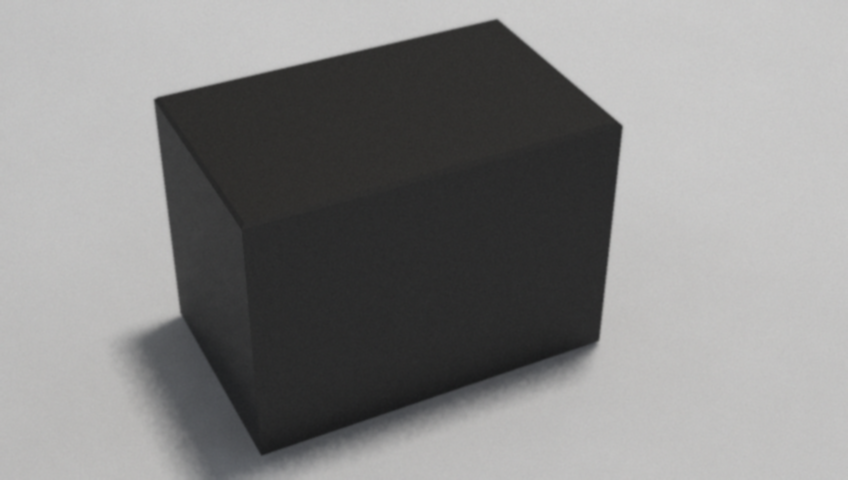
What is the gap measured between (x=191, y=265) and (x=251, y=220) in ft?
0.155

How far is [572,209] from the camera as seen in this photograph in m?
0.271

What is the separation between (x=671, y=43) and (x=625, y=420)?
16.4cm

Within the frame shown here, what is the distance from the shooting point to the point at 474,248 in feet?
0.866

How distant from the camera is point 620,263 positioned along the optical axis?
1.051ft

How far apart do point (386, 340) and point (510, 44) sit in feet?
0.228

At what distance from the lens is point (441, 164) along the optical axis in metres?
0.251

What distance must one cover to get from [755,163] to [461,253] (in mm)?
123

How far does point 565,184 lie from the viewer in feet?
0.872

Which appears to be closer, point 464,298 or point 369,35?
point 464,298

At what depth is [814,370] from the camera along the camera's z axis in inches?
11.45

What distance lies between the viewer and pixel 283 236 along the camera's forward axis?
241 millimetres

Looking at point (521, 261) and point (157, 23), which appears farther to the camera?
point (157, 23)

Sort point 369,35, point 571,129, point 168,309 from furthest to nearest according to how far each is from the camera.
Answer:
point 369,35, point 168,309, point 571,129

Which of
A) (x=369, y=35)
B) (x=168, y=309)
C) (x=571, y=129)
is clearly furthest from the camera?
(x=369, y=35)

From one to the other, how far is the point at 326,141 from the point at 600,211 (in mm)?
58

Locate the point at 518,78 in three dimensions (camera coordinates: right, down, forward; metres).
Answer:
(0.019, -0.033, 0.277)

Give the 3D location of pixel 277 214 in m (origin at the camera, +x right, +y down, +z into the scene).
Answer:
(-0.025, -0.004, 0.238)

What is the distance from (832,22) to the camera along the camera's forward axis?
419mm

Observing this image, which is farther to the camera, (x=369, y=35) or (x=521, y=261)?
(x=369, y=35)

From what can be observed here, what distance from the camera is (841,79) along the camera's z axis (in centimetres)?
39.1

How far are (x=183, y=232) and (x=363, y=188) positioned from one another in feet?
0.168

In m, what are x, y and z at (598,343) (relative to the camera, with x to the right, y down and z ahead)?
(0.038, 0.022, 0.297)
